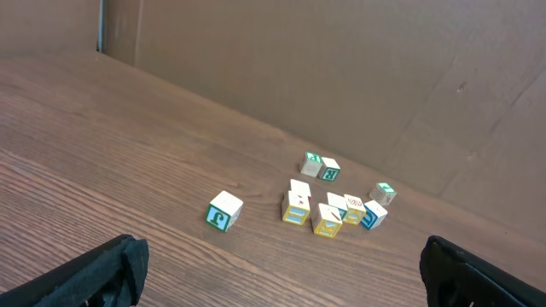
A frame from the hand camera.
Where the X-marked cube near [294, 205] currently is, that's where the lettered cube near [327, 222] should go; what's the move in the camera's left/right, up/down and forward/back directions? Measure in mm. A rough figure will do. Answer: left: 43 / up: 22 / back: 3
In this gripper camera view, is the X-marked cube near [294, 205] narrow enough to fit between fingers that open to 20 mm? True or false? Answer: false
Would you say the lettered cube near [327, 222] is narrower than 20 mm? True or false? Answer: false
